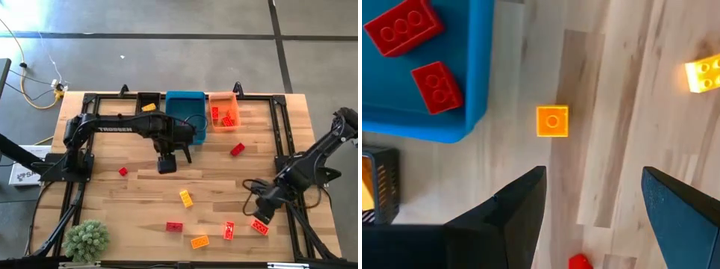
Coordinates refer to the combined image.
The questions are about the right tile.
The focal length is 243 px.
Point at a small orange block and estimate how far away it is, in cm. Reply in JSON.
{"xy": [552, 122], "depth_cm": 26.0}
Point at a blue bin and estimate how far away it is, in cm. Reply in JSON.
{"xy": [411, 112], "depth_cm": 27.8}
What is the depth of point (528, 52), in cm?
26.3
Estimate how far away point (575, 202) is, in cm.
30.5
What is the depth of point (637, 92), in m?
0.272
